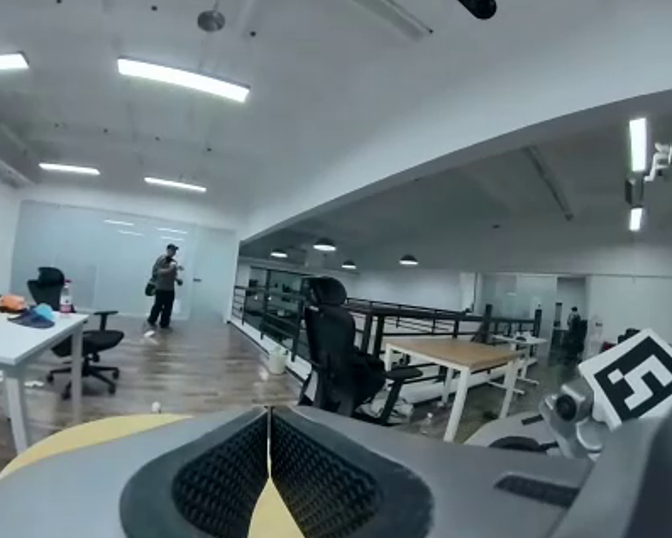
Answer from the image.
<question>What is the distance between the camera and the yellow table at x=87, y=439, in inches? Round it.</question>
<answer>12 inches.</answer>
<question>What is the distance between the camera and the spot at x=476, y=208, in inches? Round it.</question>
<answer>212 inches.</answer>
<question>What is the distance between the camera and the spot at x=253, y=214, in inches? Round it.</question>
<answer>214 inches.</answer>
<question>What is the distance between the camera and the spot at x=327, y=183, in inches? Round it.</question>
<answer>122 inches.</answer>
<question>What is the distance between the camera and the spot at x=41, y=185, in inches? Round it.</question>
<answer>126 inches.</answer>
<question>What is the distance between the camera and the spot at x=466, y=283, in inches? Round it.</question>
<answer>286 inches.</answer>
